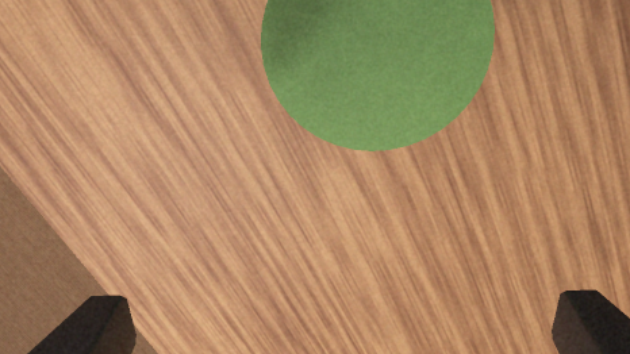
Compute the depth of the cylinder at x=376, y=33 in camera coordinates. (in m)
About 0.130 metres.
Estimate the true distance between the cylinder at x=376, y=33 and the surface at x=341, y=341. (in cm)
About 17.9 centimetres.
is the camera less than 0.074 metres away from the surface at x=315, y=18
No.
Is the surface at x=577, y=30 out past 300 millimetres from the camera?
No.
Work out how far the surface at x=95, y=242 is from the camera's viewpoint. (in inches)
About 9.3 inches.
